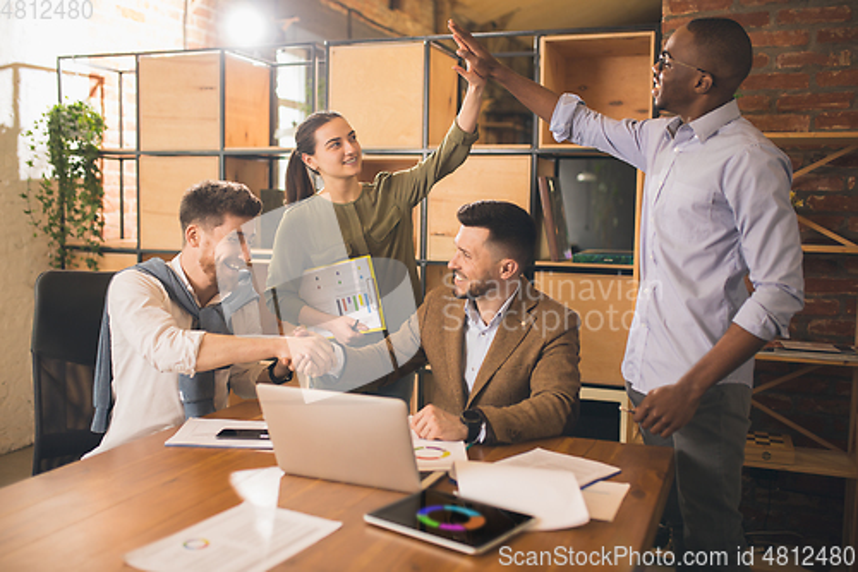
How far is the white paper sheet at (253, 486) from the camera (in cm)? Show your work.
Opposite edges: (230, 475), (283, 474)
Real span: about 9.5 cm
Span in pixels = sqrt((283 - 230)^2 + (475 - 474)^2) = 53 px
Focal length: about 670 px
Distance from the camera = focal length * real span / span in pixels = 670 * 9.5 / 53 = 120.1 cm
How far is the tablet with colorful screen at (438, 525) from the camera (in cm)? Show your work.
Opposite edges: (364, 517), (532, 519)
Real span: about 25.6 cm
Span in pixels = sqrt((532 - 364)^2 + (519 - 517)^2) = 168 px
Distance from the camera = focal length * real span / span in pixels = 670 * 25.6 / 168 = 102.1 cm
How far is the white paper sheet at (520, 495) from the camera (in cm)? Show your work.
Opposite edges: (458, 491), (585, 504)
Real span: about 21.2 cm
Span in pixels = sqrt((585 - 458)^2 + (504 - 491)^2) = 128 px
Distance from the camera = focal length * real span / span in pixels = 670 * 21.2 / 128 = 111.0 cm
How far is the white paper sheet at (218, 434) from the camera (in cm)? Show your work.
Opposite edges: (165, 442), (273, 446)
Real span: about 24.1 cm
Span in pixels = sqrt((273 - 165)^2 + (446 - 442)^2) = 108 px
Distance from the camera = focal length * real span / span in pixels = 670 * 24.1 / 108 = 149.5 cm
